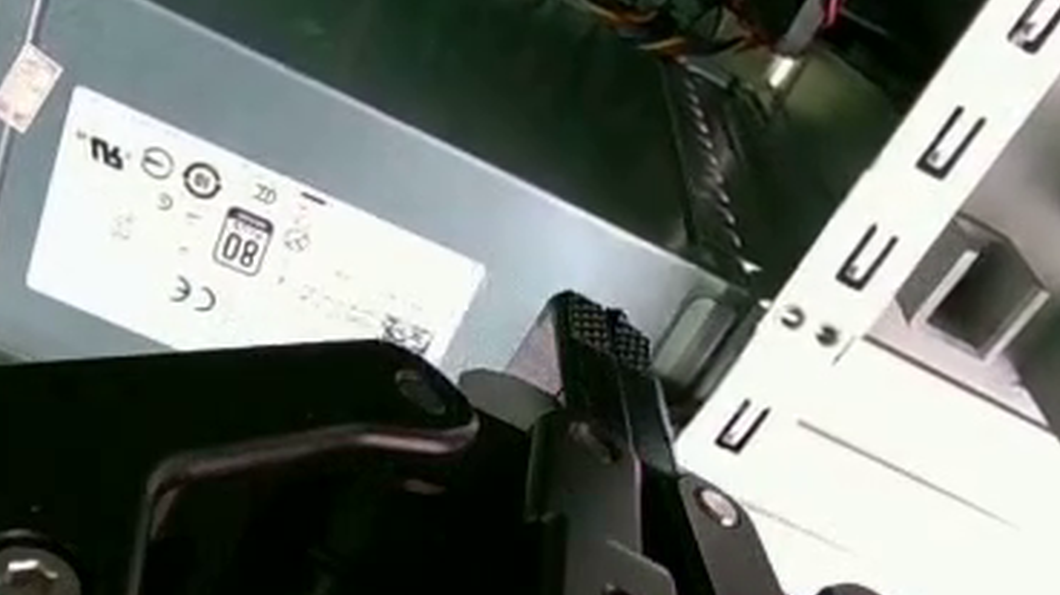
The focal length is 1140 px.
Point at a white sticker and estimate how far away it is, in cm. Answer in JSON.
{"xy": [185, 245], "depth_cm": 20.9}
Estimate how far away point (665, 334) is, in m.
0.214
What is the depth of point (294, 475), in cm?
10.0
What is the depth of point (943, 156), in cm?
17.7
